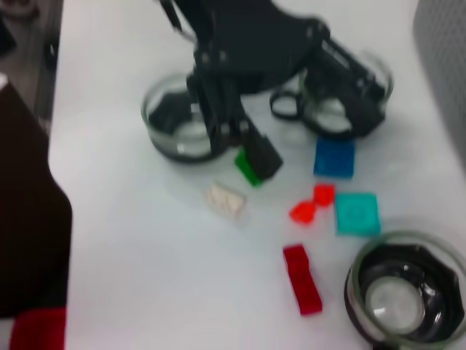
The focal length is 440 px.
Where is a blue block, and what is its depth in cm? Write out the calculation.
Location: (333, 154)
Edge pixels: (315, 156), (354, 161)
Span in pixels = sqrt((354 - 315)^2 + (161 - 156)^2) = 39 px
Physical span ≈ 3.2 cm
Distance from the camera = focal length * physical span / span in pixels = 440 * 3.2 / 39 = 36.1 cm
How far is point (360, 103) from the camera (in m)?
0.302
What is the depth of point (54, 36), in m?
1.584
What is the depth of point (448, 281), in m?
0.301
